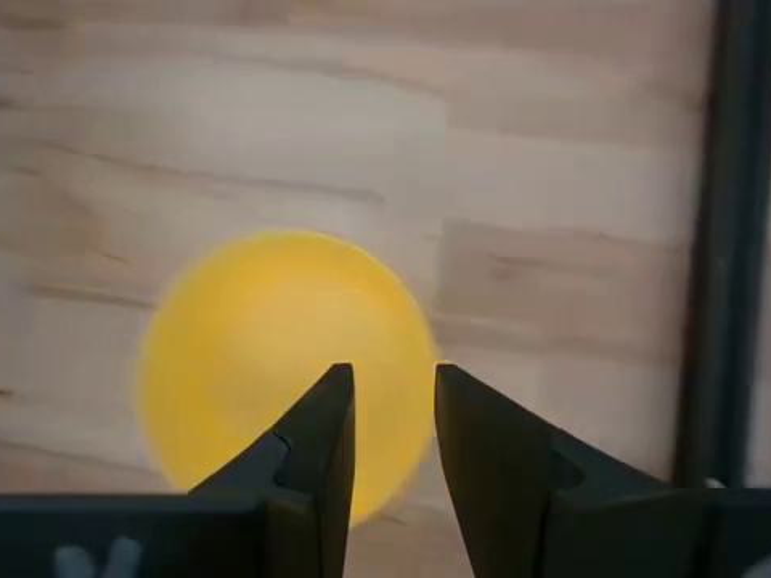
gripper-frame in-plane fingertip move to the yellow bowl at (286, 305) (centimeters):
left: 3.9, down: 4.0
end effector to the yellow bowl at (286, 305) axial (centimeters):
13.8
